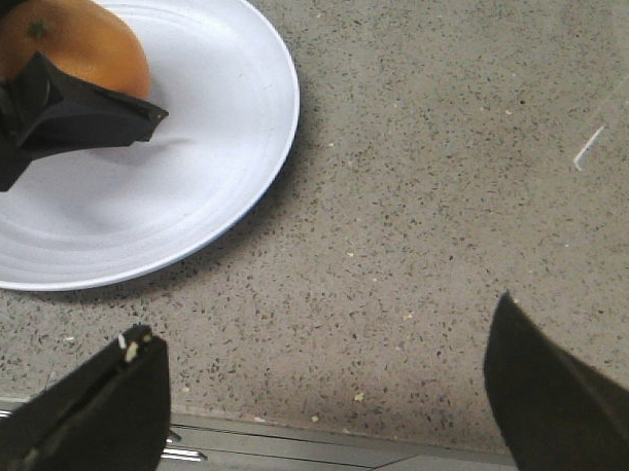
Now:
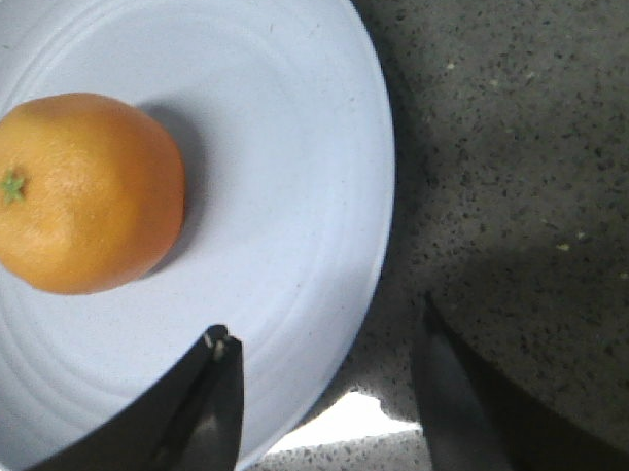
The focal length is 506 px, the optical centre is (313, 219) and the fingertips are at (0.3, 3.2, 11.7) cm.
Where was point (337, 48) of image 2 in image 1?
[276, 100]
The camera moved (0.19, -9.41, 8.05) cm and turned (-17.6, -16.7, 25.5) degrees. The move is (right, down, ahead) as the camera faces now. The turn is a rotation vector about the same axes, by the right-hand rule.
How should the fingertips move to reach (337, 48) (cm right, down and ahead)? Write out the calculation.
In image 1: (276, 100)
Lens distortion: small
Corrected for the turn = (276, 100) rotated by (17.6, 16.7, -25.5) degrees = (333, -82)
Disparity in y = -82 - 48 = -130 px
Pixels from centre = -82 - 219 = -301 px
Depth = (focal length * move down - pixels from centre * move ahead) / disparity = (506 * (-9.41) - (-301) * 8.05) / (-130) = (-4761.46 - (-2423.05)) / (-130) = -2338.41 / (-130) = 18.0 cm
Right of the camera = (x - centre x) * depth / focal length = (337 - 313) * 18.0 / 506 = 0.9 cm
Down from the camera = (y - centre y) * depth / focal length = (48 - 219) * 18.0 / 506 = -6.1 cm
From the fingertips = (right, down, depth) - fingertips = (0.9, -6.1, 18.0) - (0.3, 3.2, 11.7) = (0.6, -9.3, 6.3) cm
Would the fingertips close on that exact spot? no
